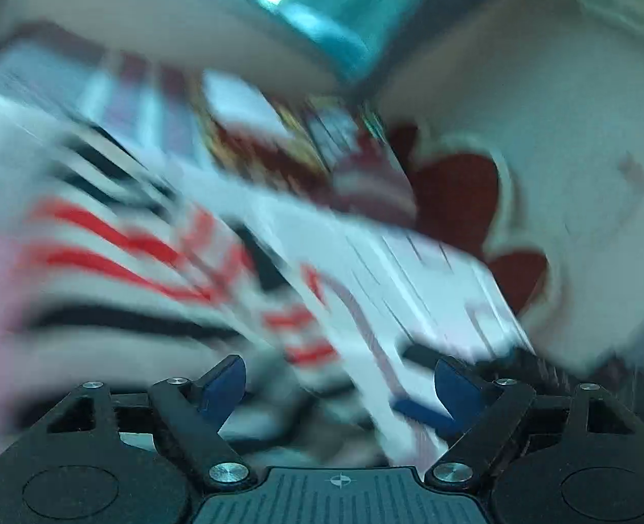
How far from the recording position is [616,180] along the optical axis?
4.126 feet

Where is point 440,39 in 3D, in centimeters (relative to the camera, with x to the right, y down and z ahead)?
(67.0, -130.1, 187.8)

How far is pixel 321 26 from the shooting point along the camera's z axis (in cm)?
193.9

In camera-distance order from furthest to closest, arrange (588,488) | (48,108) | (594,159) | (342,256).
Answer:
(594,159) → (48,108) → (342,256) → (588,488)

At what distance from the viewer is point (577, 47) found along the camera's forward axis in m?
1.43

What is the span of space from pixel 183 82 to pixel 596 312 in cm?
202.4

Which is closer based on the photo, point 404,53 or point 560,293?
point 560,293

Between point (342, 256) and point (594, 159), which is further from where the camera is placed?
point (594, 159)

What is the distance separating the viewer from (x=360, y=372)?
37.0cm

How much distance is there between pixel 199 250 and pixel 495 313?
26.85 inches

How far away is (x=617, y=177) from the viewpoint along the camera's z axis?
1.25 meters

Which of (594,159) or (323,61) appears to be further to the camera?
(323,61)

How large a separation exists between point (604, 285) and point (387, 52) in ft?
5.23

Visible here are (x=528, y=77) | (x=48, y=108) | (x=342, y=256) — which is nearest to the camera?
(x=342, y=256)

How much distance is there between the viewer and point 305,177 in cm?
141.5

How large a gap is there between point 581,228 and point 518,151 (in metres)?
0.52

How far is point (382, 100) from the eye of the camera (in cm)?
207.3

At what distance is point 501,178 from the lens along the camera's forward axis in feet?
5.37

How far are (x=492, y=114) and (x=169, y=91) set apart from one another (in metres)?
1.58

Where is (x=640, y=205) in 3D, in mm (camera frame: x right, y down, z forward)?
(1317, -246, 1163)

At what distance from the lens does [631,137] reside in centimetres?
121.5

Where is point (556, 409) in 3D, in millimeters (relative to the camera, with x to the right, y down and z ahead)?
(59, 37, 78)

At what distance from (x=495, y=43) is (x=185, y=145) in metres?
1.84
